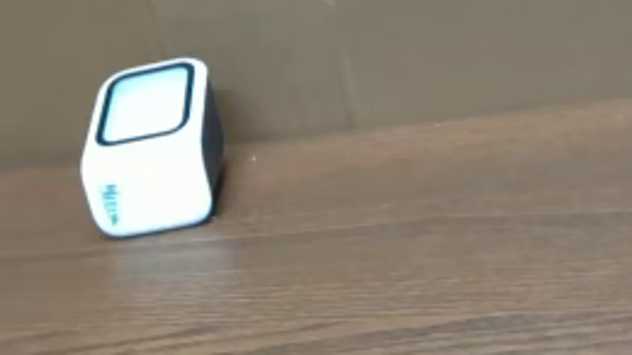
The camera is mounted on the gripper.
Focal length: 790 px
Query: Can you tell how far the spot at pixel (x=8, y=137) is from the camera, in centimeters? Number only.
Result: 75.8
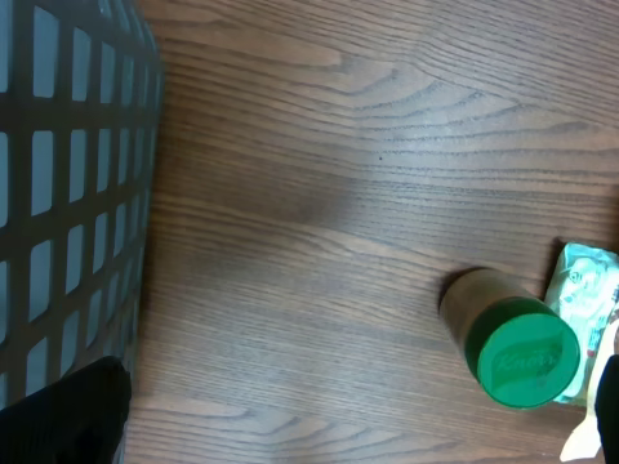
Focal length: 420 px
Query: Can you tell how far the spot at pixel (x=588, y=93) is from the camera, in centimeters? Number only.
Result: 28.5
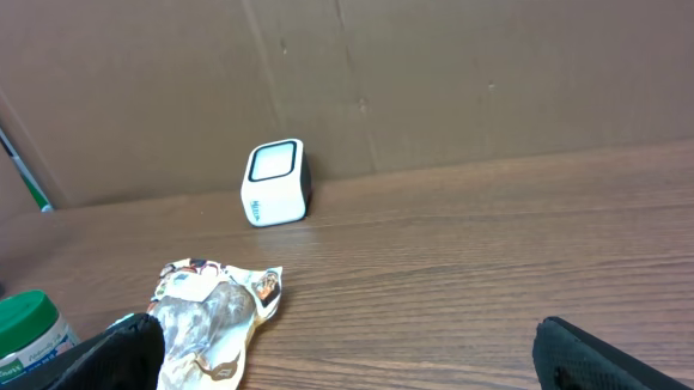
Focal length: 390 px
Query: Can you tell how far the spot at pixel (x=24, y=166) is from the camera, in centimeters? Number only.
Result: 87.3
